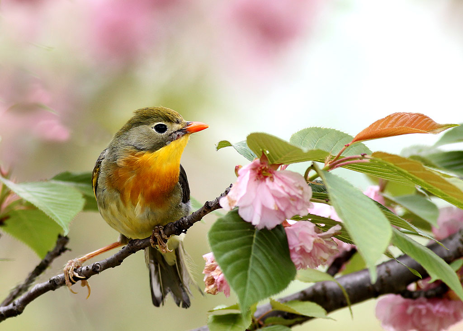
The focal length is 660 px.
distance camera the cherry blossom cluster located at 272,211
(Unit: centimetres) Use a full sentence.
By my estimate, the cherry blossom cluster located at 272,211 is 34.3 centimeters from the camera.

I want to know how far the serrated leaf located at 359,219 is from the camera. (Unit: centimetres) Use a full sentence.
The serrated leaf located at 359,219 has a depth from the camera of 30.5 centimeters.

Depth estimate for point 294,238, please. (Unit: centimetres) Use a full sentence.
In this image, the depth of point 294,238 is roughly 35.2 centimeters.

